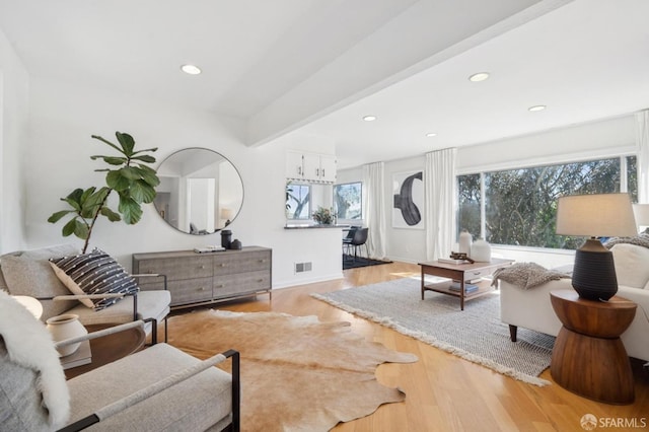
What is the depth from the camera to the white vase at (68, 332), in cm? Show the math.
Edge pixels: (55, 316), (73, 353)
Physical size parallel to the image plane ≈ 18.4 cm
Size in the image = √((73 - 55)² + (353 - 316)²) = 41 px
Focal length ≈ 290 px
Depth = focal length × physical size / size in the image = 290 × 18.4 / 41 = 130.1 cm
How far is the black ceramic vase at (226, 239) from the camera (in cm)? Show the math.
Edge pixels: (226, 229), (226, 249)
Physical size parallel to the image plane ≈ 25.4 cm
Size in the image = 249 - 229 = 20 px
Depth = focal length × physical size / size in the image = 290 × 25.4 / 20 = 368.3 cm
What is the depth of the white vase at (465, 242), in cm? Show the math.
Edge pixels: (466, 231), (464, 253)
Physical size parallel to the image plane ≈ 29.5 cm
Size in the image = √((466 - 464)² + (253 - 231)²) = 22 px
Depth = focal length × physical size / size in the image = 290 × 29.5 / 22 = 388.9 cm
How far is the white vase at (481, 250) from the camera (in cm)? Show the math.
Edge pixels: (480, 239), (480, 262)
Physical size parallel to the image plane ≈ 29.1 cm
Size in the image = 262 - 239 = 23 px
Depth = focal length × physical size / size in the image = 290 × 29.1 / 23 = 366.9 cm
